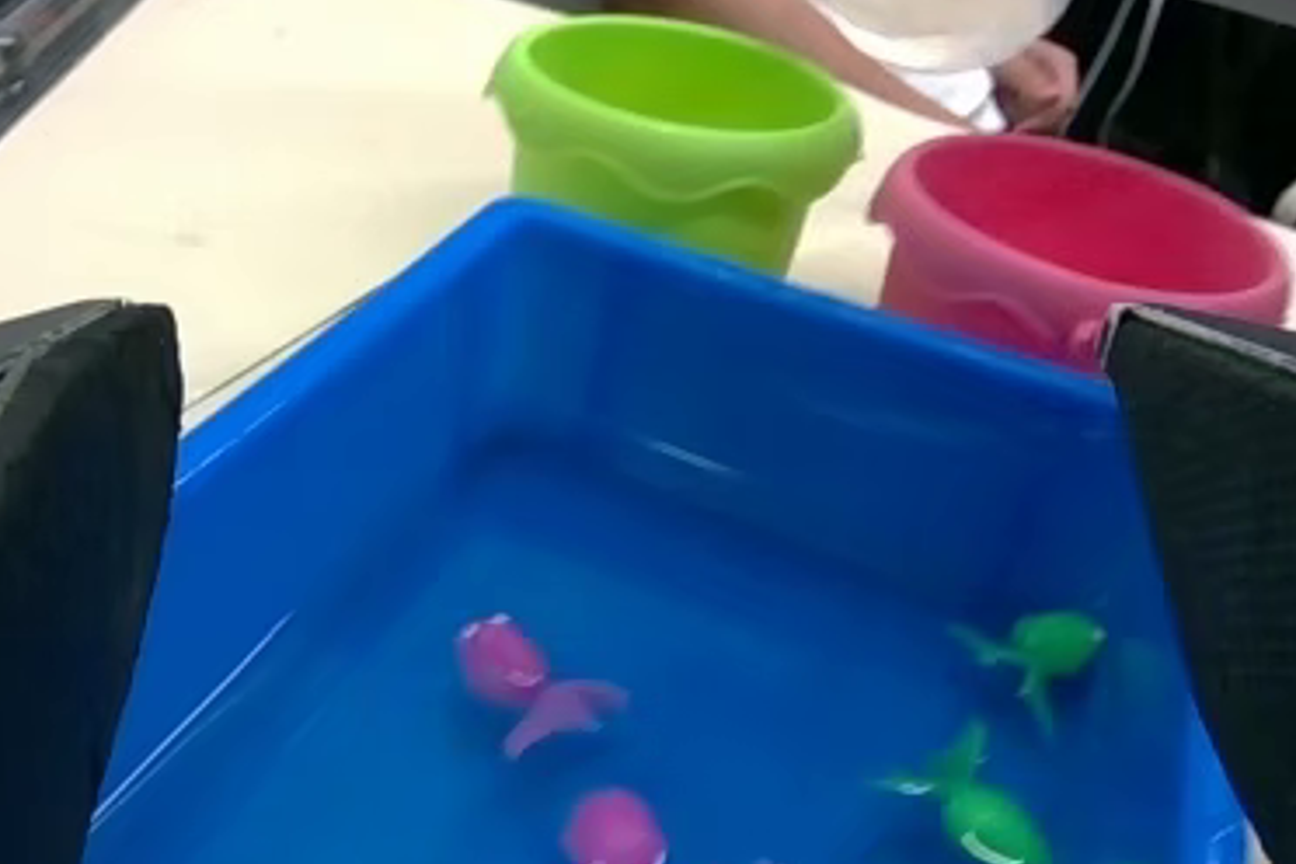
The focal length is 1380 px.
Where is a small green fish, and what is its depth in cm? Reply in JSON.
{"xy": [1050, 642], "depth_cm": 31.5}
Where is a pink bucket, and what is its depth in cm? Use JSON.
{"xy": [1102, 242], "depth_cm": 42.2}
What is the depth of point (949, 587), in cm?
33.5
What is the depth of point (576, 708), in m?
0.292
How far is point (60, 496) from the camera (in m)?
0.072
